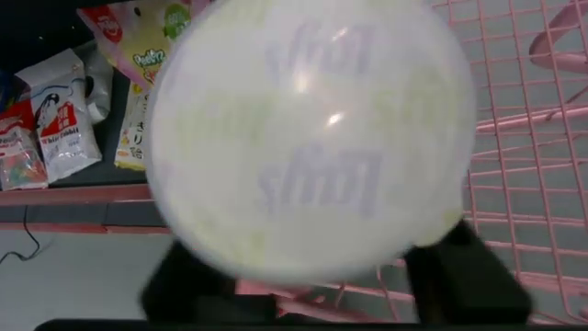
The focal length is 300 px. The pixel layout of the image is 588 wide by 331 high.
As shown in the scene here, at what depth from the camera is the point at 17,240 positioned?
50.34 inches

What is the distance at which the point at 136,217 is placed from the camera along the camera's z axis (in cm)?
102.4

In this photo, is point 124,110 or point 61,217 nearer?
point 124,110

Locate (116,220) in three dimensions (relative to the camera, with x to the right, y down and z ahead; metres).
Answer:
(-0.622, 0.185, 1.053)

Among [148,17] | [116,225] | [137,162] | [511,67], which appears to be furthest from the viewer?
[116,225]

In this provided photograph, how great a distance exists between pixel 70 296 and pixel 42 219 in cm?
31.4

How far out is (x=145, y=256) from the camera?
3.390ft

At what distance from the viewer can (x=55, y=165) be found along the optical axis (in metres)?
0.55

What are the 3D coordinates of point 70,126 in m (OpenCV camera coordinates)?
(-0.393, -0.072, 0.527)

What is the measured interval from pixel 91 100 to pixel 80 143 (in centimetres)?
8.1

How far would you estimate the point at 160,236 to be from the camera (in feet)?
3.37

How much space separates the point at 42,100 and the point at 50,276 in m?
0.96

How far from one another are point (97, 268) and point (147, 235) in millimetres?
251

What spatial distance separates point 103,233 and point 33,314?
0.47 m

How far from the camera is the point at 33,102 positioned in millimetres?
566

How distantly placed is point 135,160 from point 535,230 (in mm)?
860

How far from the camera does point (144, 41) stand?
12.10 inches

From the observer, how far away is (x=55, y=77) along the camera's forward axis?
21.78 inches

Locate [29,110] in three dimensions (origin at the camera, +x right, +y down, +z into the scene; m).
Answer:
(-0.504, -0.108, 0.572)

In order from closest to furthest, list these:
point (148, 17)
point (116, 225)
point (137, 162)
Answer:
point (148, 17), point (137, 162), point (116, 225)

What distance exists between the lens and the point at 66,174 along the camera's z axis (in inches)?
21.74

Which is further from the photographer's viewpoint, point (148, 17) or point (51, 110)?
point (51, 110)
